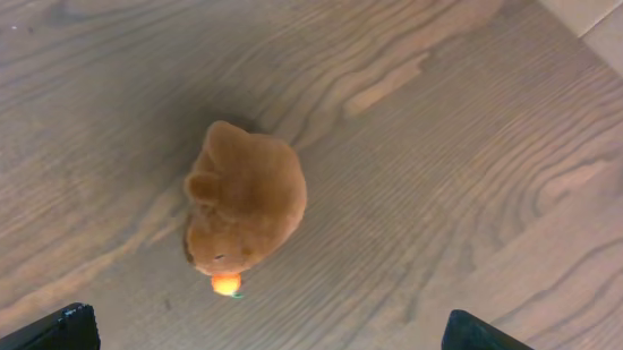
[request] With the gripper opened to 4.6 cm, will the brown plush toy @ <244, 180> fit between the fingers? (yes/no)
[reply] No.
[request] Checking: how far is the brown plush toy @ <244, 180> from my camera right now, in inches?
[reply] Roughly 10 in.
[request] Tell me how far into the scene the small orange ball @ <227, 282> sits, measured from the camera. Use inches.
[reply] Roughly 11 in.
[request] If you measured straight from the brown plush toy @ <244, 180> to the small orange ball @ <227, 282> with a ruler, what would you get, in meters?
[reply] Roughly 0.08 m.
